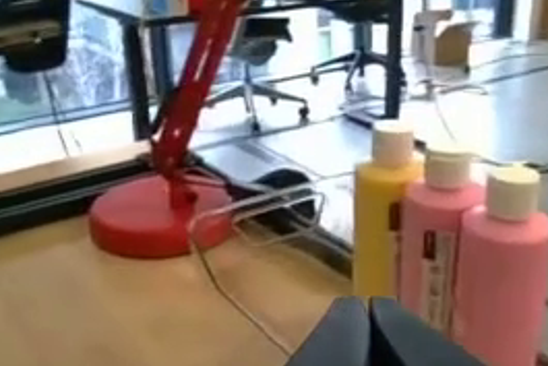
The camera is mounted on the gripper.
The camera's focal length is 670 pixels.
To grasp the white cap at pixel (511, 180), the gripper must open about 2.6 cm.
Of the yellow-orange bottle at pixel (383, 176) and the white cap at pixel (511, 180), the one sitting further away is the yellow-orange bottle.
